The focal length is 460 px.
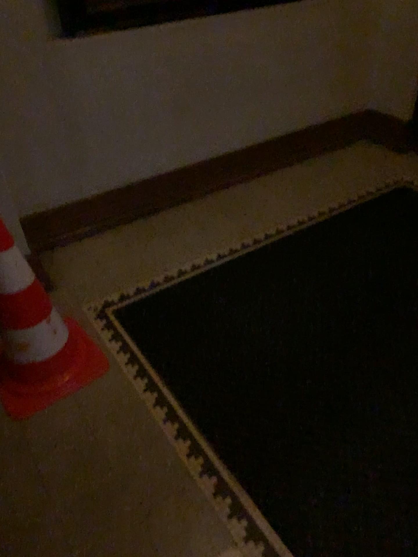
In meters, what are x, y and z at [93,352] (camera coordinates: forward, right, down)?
(1.89, -0.47, 0.33)

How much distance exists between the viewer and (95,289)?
221 centimetres

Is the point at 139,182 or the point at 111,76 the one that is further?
the point at 139,182

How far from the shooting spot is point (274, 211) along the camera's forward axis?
2738 mm

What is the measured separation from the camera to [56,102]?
7.08 ft

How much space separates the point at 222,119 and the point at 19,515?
2.23 meters

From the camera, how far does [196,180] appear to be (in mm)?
2840

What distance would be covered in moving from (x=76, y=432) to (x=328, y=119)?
2659 millimetres

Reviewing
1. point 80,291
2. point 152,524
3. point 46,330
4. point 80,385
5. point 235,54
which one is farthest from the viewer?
point 235,54

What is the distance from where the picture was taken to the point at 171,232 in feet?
8.52

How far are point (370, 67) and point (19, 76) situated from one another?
2.34 metres

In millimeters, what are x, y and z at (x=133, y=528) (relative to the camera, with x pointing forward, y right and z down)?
(1344, -220, 748)

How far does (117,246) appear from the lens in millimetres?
2514

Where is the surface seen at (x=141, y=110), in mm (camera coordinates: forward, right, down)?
(2420, -350, -849)

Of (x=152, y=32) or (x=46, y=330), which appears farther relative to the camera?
(x=152, y=32)

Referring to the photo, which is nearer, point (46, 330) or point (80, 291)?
point (46, 330)

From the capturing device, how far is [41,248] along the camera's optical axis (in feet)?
7.98

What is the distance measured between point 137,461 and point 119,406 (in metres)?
0.23

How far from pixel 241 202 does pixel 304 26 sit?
1099 millimetres

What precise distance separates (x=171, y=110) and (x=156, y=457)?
1.80 meters

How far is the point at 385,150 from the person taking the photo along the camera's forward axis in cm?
331

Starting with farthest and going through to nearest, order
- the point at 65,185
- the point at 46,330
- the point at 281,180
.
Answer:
the point at 281,180, the point at 65,185, the point at 46,330

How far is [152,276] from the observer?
7.50 ft
